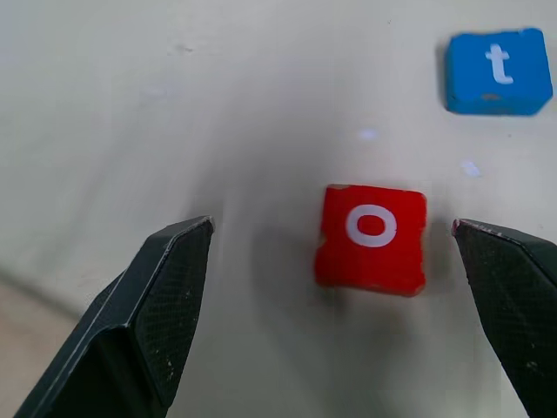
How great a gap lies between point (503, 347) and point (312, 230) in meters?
0.058

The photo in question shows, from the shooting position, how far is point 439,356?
92 millimetres

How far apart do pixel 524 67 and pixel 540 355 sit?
9.5 cm

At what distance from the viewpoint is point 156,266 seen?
6.7cm

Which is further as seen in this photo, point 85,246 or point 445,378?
point 85,246

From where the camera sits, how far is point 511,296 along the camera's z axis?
0.073 metres

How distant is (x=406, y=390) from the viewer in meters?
0.090

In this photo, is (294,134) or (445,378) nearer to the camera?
(445,378)

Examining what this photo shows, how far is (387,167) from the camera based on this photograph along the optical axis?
0.117m

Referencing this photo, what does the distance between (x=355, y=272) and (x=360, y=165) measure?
40mm

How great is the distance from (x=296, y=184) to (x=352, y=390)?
65mm

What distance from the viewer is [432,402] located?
0.088m

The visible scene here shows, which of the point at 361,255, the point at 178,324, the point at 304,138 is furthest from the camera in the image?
the point at 304,138

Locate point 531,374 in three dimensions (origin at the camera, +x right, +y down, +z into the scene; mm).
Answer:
(50, 32, 67)

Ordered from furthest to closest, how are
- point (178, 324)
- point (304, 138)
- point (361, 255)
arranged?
point (304, 138) → point (361, 255) → point (178, 324)

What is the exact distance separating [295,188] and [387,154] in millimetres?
34

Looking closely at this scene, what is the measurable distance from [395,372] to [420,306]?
20 millimetres

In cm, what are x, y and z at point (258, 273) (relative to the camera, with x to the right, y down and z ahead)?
(-0.5, 2.0, 10.8)

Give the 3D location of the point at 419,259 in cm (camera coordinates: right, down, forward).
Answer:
(4.1, 1.4, 9.7)

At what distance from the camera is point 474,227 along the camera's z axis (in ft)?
0.288

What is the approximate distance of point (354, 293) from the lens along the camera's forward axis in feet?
0.334

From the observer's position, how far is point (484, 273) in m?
0.084
